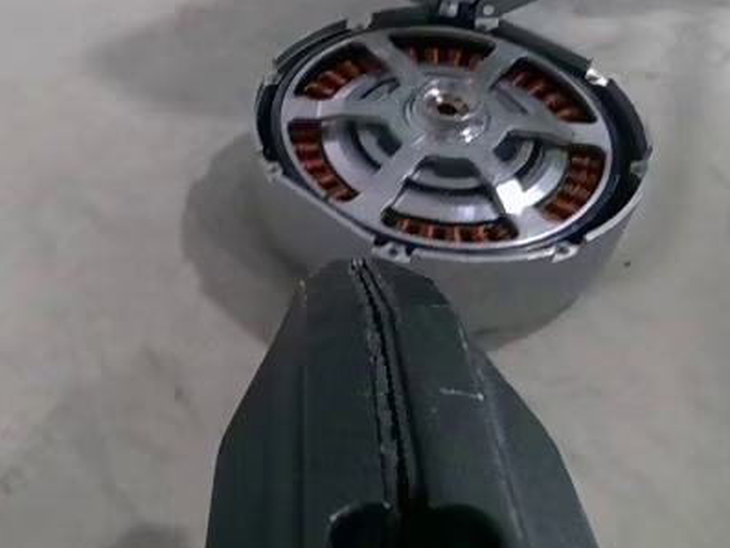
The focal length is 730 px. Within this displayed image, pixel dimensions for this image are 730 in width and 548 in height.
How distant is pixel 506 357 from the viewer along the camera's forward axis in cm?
14.9

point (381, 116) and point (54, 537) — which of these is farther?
point (381, 116)

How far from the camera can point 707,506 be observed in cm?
13.3

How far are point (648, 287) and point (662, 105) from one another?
0.07 meters

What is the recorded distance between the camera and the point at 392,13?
173 mm

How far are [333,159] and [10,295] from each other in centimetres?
7.5

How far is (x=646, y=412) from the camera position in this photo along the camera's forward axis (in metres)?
0.14

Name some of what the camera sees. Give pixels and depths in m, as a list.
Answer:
- spoked rotor (447, 137): 0.150 m

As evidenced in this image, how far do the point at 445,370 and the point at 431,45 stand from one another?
0.12 m

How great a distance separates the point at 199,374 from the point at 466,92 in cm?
8.2

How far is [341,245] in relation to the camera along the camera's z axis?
138 mm

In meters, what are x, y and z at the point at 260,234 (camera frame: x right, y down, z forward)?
(-0.024, -0.009, 0.163)

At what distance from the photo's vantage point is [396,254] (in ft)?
0.44

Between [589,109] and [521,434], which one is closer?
[521,434]

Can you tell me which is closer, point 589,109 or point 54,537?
point 54,537

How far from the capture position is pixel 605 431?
0.14 m

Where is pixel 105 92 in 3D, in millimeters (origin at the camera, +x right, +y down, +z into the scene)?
(-72, -51, 194)

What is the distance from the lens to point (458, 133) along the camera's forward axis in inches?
5.95
